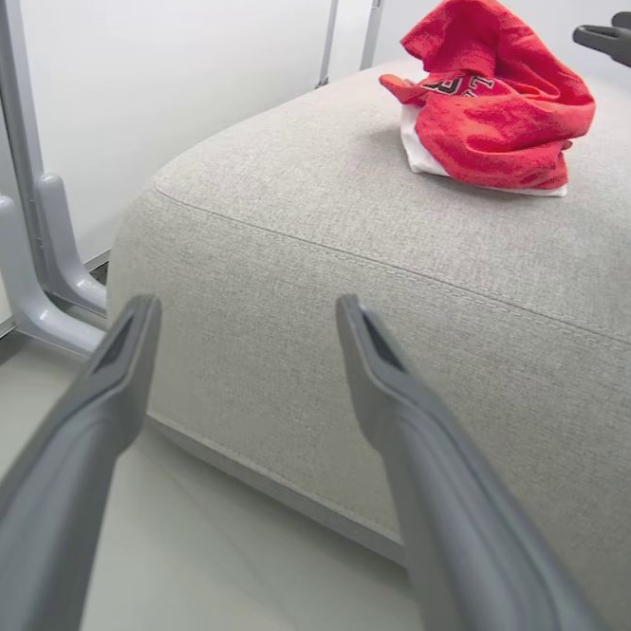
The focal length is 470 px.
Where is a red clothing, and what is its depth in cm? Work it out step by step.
Pixel: (506, 101)
Edges: (414, 28), (567, 178)
Size in the image = sqrt((567 - 414)^2 + (178 - 28)^2) = 214 px
True size ≈ 15.0 cm
Depth = focal length * true size / size in the image = 470 * 15.0 / 214 = 32.9 cm
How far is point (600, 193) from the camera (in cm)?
33.5
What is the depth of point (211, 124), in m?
0.930
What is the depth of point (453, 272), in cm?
28.2
